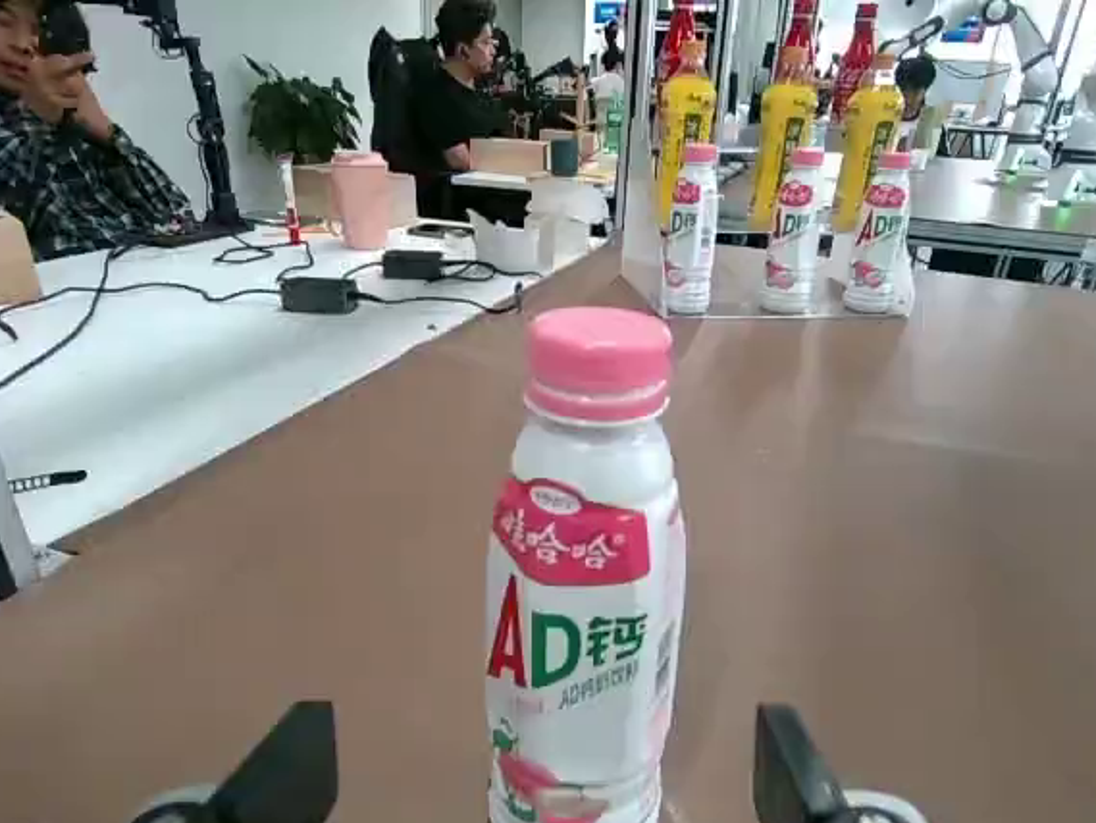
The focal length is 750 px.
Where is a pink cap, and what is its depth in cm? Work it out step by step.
Position in the image: (600, 361)
Edge pixels: (531, 363), (671, 367)
Size in pixels = sqrt((671 - 531)^2 + (367 - 363)^2) = 140 px
Real size: about 3.8 cm
Distance from the camera = focal length * real size / size in pixels = 750 * 3.8 / 140 = 20.4 cm
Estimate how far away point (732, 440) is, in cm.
62.2
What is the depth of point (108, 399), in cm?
65.1
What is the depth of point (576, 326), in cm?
20.1
